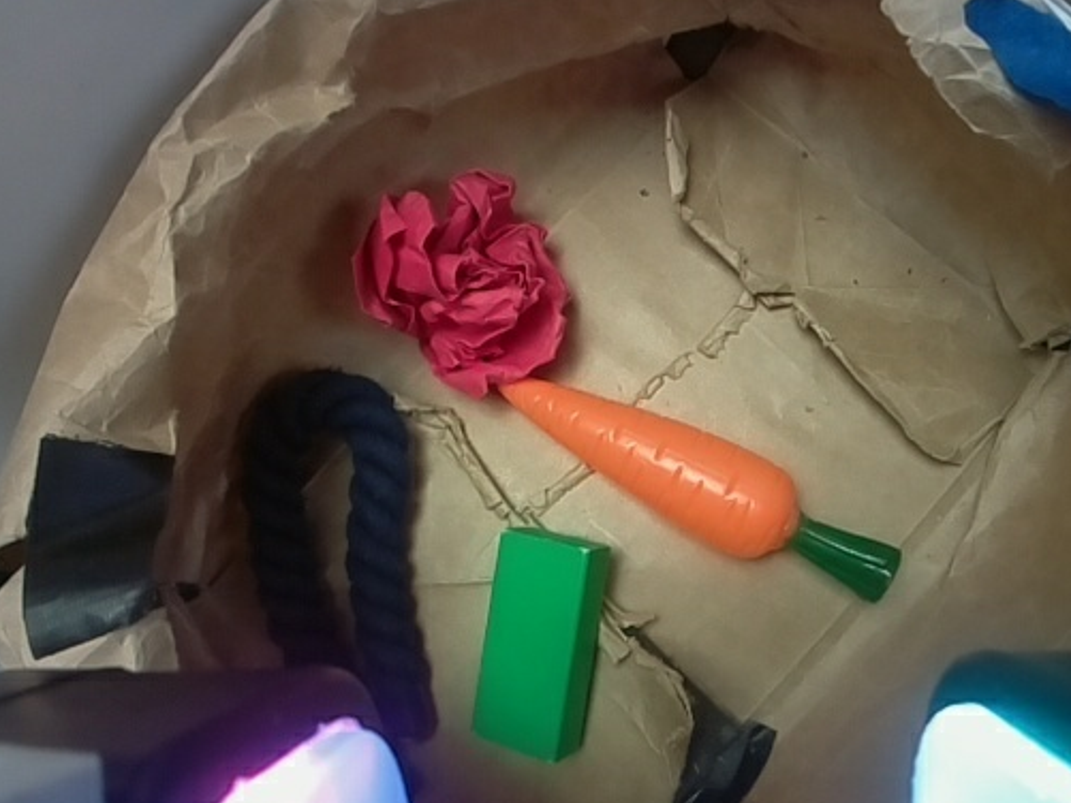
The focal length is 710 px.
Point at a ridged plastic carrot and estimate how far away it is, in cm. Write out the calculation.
Pixel: (661, 468)
Edge pixels: (507, 387), (889, 578)
Apparent size = √((889 - 507)² + (578 - 387)²) = 427 px
True size ≈ 12.4 cm
Distance = focal length × true size / apparent size = 710 × 12.4 / 427 = 20.6 cm
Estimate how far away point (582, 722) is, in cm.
20.4
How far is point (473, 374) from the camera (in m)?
0.20
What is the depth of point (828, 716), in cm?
21.4
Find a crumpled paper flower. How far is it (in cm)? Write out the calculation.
Pixel: (467, 282)
Edge pixels: (414, 190), (510, 381)
Apparent size = √((510 - 414)² + (381 - 190)²) = 214 px
True size ≈ 5.7 cm
Distance = focal length × true size / apparent size = 710 × 5.7 / 214 = 18.9 cm
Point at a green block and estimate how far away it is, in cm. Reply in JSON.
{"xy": [539, 643], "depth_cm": 19.6}
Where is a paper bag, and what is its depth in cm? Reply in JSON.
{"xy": [841, 225], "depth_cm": 23.3}
